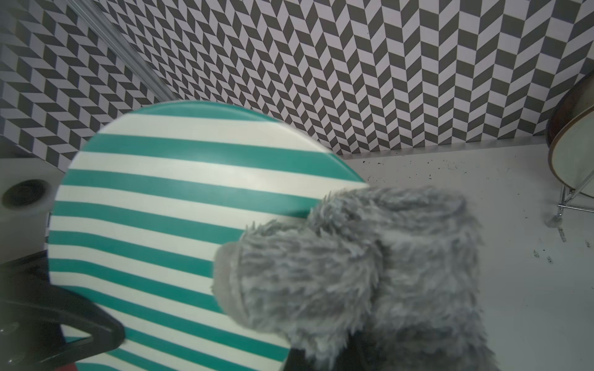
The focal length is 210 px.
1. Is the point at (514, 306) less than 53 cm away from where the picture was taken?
Yes.
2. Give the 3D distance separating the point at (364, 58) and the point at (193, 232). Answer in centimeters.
Roughly 36.8 cm.
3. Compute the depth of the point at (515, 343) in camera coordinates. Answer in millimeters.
Roughly 230 mm.
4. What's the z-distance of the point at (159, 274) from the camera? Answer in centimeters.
Roughly 11.7 cm.
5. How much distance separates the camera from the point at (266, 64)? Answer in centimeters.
Roughly 42.2 cm.
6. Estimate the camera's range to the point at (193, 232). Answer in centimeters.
Roughly 11.2 cm.
